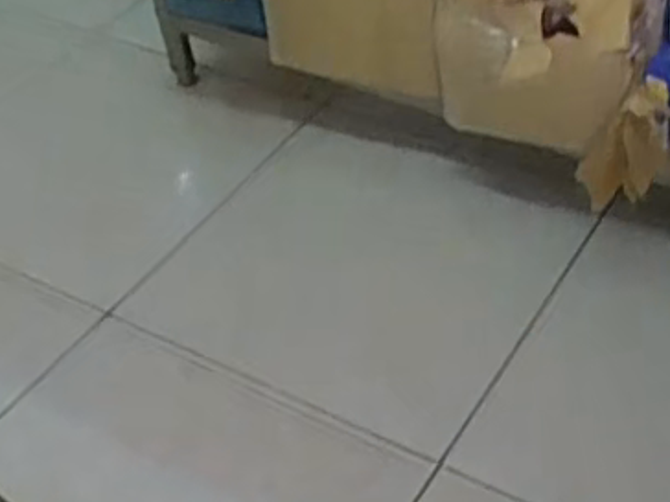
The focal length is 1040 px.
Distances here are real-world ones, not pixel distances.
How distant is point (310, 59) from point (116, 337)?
1.765ft

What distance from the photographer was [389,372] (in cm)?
168.0

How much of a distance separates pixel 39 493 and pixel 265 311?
1.512 ft

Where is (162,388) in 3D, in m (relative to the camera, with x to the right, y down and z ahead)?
(-0.248, 0.200, 1.553)

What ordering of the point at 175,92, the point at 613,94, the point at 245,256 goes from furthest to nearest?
1. the point at 175,92
2. the point at 245,256
3. the point at 613,94

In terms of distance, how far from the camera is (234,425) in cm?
149.0

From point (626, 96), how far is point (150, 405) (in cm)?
78.8

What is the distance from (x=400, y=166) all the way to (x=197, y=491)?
0.673 m

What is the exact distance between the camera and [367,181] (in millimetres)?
1740

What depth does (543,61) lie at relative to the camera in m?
1.330

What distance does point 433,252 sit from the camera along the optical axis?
1.640 metres

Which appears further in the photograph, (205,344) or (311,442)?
(205,344)

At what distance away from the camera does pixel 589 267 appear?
1.553 metres

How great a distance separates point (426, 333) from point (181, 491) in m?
0.491

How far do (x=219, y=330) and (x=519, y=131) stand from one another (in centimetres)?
55.6

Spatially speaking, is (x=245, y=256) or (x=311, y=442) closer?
(x=311, y=442)

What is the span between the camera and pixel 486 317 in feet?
5.484

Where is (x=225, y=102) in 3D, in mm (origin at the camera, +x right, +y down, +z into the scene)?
(-241, -330, 2334)

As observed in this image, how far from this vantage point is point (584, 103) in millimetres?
1403

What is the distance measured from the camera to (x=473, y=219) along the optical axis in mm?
1650

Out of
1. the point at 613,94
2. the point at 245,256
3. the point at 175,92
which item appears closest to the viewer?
the point at 613,94

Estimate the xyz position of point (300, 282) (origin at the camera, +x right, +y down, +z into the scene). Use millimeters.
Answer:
(-52, 48, 1639)

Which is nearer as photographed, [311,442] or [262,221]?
[311,442]
